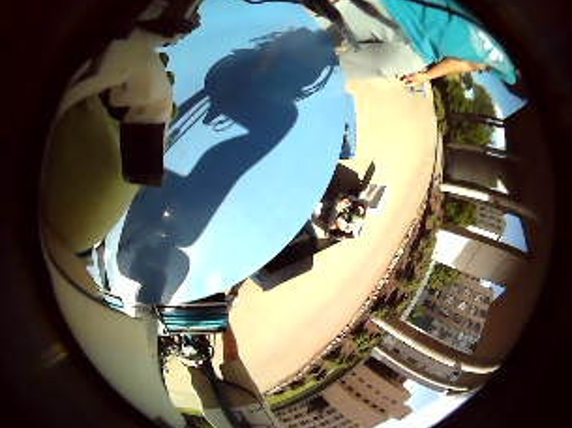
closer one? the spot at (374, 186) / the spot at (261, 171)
spot at (261, 171)

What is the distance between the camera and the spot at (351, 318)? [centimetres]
345

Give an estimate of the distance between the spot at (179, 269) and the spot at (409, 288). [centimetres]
705

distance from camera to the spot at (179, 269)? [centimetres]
27

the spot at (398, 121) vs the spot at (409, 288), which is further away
spot at (409, 288)

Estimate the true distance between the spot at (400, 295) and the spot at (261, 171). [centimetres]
693

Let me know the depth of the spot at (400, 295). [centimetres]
416

